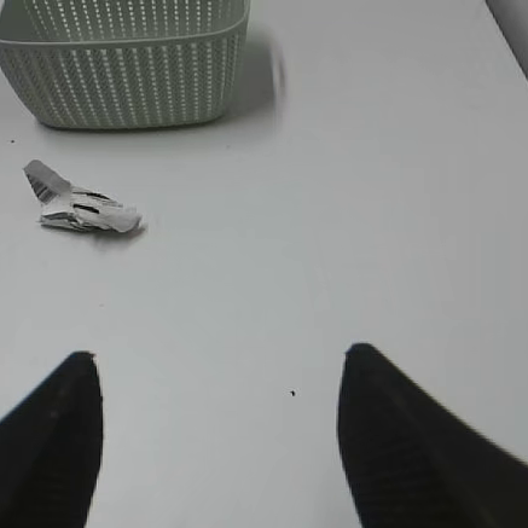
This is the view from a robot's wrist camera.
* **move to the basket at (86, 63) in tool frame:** left 0.09 metres / up 0.03 metres / forward 0.37 metres
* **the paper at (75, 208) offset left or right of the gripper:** left 0.10 metres
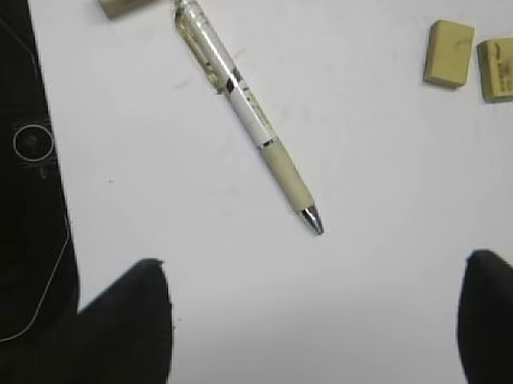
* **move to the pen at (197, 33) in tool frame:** left 0.06 metres / up 0.02 metres / forward 0.20 metres
